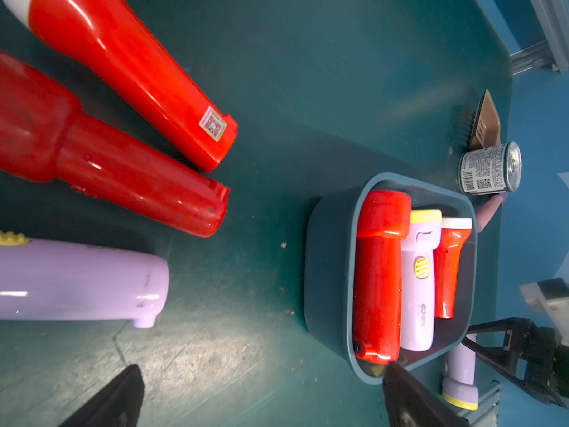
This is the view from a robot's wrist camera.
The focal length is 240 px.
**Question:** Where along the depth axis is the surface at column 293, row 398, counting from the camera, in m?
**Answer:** 0.228 m

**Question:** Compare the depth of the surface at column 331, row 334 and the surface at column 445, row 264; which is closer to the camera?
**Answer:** the surface at column 331, row 334

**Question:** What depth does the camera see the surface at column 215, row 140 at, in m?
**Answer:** 0.150 m

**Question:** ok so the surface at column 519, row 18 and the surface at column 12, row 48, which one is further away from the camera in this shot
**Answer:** the surface at column 519, row 18

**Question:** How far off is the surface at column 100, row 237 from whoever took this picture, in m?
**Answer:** 0.136 m

